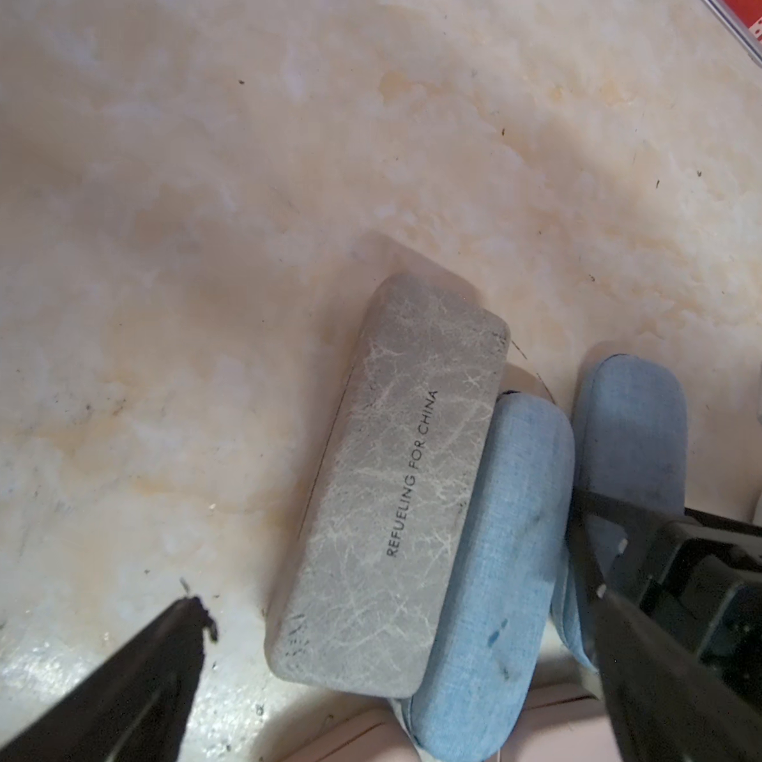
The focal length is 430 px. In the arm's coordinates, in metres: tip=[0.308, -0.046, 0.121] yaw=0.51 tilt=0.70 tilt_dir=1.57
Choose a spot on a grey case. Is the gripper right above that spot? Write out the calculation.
Grey case: pixel (395, 477)
Going straight down, the gripper lands at: (319, 547)
Error right in the picture ≈ 0.030 m
Error up in the picture ≈ 0.023 m
Picture right, in the arm's axes = (cos(yaw), sin(yaw)) = (cos(0.51), sin(0.51)) = (0.873, 0.488)
Picture up, in the arm's axes = (-sin(yaw), cos(yaw)) = (-0.488, 0.873)
Move = error right * picture right + error up * picture up = 0.030 * (0.873, 0.488) + 0.023 * (-0.488, 0.873) = (0.015, 0.035) m
Target = tip + move = (0.308, -0.046) + (0.015, 0.035) = (0.323, -0.011) m
Length of the move = sqrt(0.015^2 + 0.035^2) = 0.038 m
Lined up (within 0.02 m)? 0.038 >= 0.02, so no
